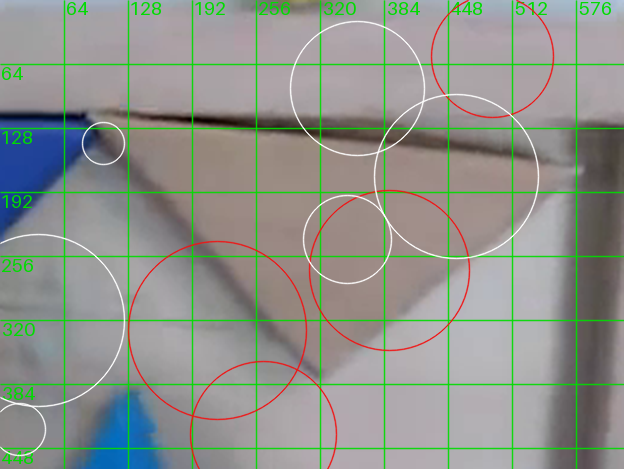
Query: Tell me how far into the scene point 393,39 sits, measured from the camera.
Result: 4.1 inches
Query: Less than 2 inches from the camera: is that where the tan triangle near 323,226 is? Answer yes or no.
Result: No
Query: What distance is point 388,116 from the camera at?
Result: 4.2 inches
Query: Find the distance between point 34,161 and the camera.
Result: 4.1 inches
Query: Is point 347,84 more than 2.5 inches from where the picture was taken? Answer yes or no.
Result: Yes
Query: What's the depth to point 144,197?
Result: 4.4 inches
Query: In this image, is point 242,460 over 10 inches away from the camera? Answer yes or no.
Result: No
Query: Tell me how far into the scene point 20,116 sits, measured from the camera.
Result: 4.2 inches
